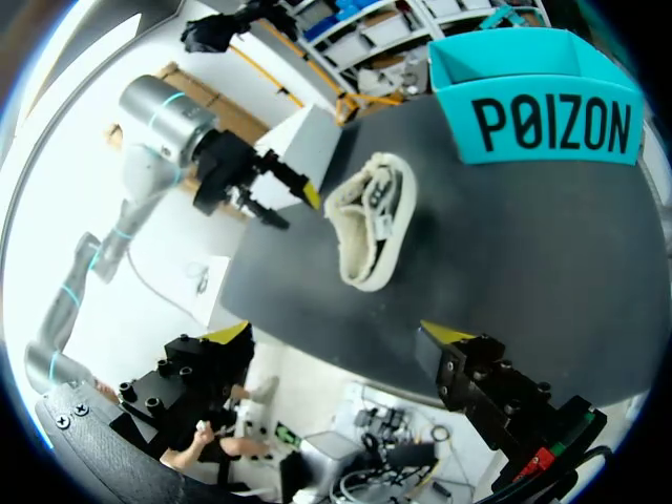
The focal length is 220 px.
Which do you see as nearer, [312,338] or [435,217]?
[435,217]

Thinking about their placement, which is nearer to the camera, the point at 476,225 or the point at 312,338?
the point at 476,225

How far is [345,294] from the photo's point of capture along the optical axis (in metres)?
0.382

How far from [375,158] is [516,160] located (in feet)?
0.833

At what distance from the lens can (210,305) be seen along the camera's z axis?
3.787 ft

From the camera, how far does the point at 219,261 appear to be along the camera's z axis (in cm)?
129.3

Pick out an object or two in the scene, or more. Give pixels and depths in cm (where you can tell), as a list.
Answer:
- shoe (373, 221): 30.9 cm
- teal shoebox (541, 110)

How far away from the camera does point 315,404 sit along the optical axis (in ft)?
3.616

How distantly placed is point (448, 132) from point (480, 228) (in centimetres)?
24.3

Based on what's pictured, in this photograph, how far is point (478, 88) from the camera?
0.612 feet

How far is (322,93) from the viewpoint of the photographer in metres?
1.995

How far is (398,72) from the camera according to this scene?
5.361 feet

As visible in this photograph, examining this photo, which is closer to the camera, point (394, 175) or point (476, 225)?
point (476, 225)

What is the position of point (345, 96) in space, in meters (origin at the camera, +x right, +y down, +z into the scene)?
(0.096, -1.513, 1.831)

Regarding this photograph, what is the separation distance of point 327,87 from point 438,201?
2442 mm

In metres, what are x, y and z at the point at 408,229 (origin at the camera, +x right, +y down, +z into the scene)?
(0.121, -0.032, 0.356)

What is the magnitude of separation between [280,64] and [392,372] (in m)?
2.561

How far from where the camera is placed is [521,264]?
21.3 centimetres
